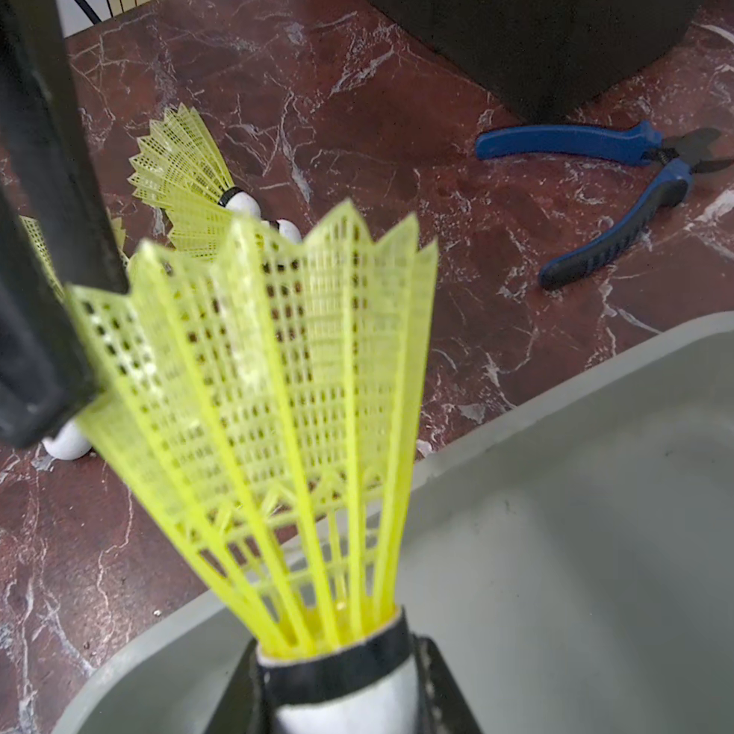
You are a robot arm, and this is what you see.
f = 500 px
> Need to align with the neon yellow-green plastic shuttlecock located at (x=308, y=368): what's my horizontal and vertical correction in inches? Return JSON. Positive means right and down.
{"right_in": -0.2, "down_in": -2.2}
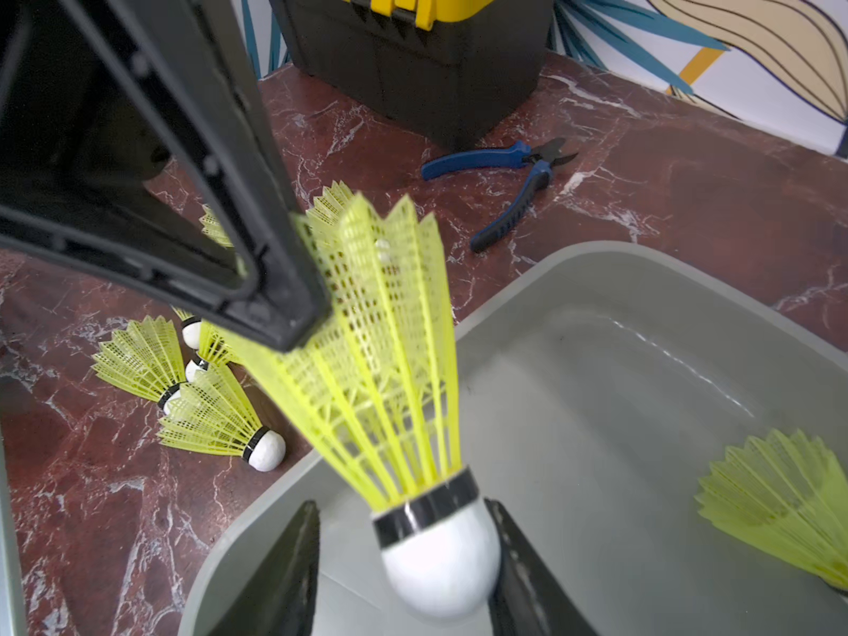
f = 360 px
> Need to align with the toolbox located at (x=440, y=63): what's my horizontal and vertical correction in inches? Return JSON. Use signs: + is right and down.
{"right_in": 1.3, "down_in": -5.2}
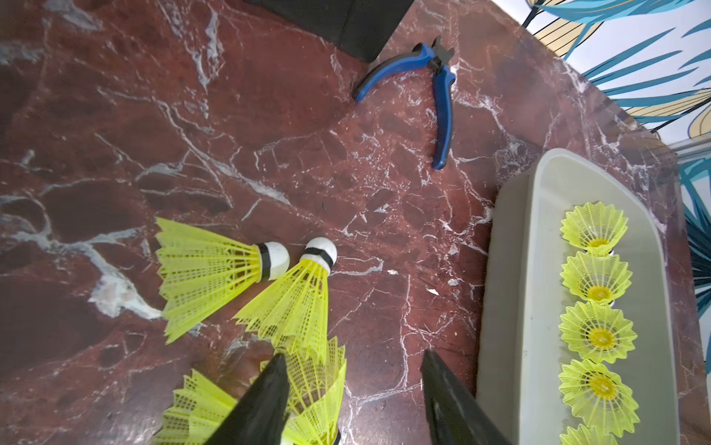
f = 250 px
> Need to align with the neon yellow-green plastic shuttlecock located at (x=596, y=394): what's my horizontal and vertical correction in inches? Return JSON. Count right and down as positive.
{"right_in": 10.9, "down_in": 8.1}
